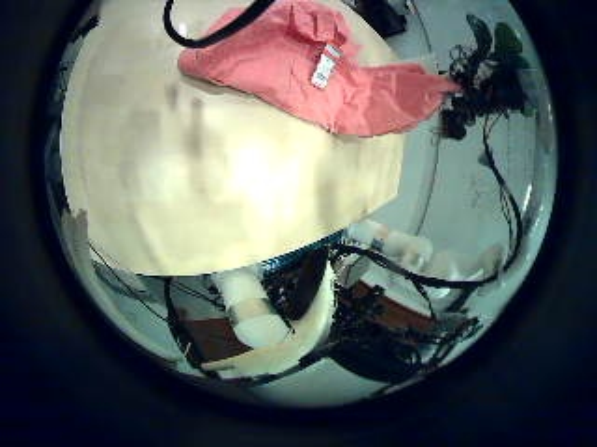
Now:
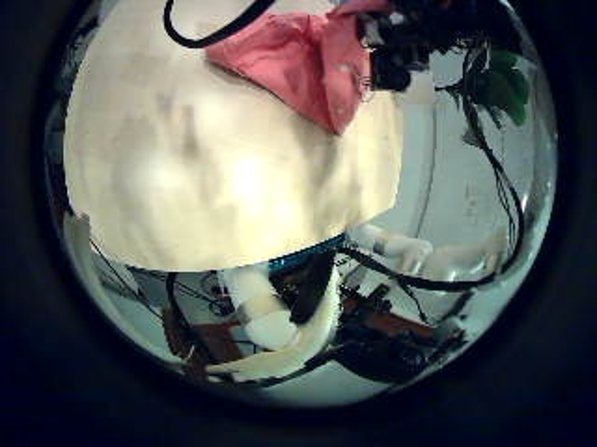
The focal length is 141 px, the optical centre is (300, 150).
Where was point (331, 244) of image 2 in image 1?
[329, 241]
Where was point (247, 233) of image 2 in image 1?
[237, 239]
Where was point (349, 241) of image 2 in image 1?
[348, 237]
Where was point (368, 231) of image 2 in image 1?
[367, 228]
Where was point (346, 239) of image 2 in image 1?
[344, 235]
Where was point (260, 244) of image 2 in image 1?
[252, 248]
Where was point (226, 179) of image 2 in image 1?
[210, 190]
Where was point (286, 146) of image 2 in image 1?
[271, 151]
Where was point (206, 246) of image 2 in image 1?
[199, 251]
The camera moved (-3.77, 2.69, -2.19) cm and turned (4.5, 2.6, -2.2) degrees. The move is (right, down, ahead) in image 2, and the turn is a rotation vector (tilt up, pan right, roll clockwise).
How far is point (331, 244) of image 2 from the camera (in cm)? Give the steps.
Same point in image 1: (329, 241)
Lens distortion: too large to triangulate
Estimated depth ≈ 45.5 cm
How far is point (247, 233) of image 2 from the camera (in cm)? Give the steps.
Same point in image 1: (237, 239)
Lens distortion: too large to triangulate
Estimated depth ≈ 23.4 cm
